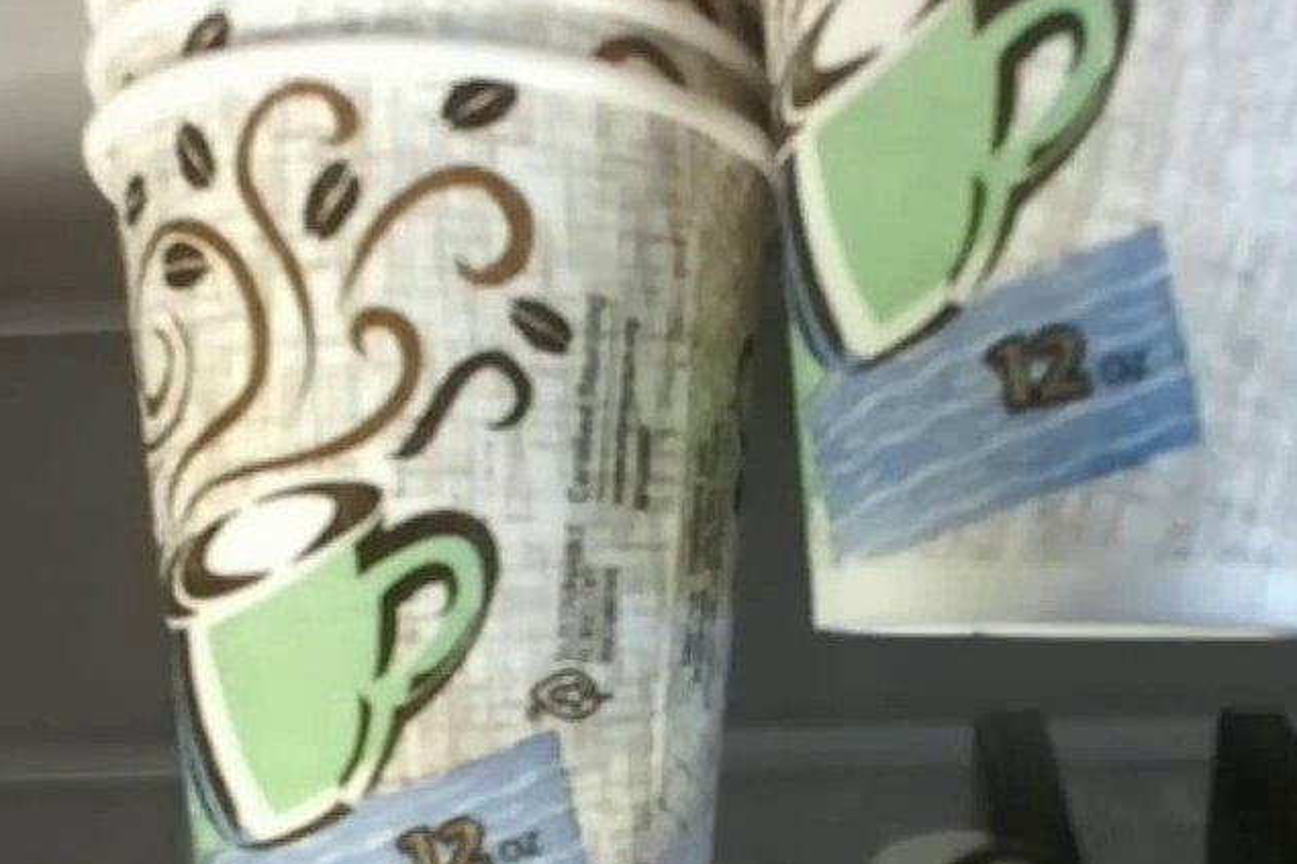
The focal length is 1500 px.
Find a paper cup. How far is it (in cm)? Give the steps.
Position in the image: (440, 225)
Edges: (168, 595), (729, 509)
Apparent size = √((729 − 168)² + (595 − 509)²) = 568 px
Actual size ≈ 6.3 cm
Depth = focal length × actual size / apparent size = 1500 × 6.3 / 568 = 16.6 cm
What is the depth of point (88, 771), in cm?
33.6
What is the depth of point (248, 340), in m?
0.160
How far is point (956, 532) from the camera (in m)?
0.139
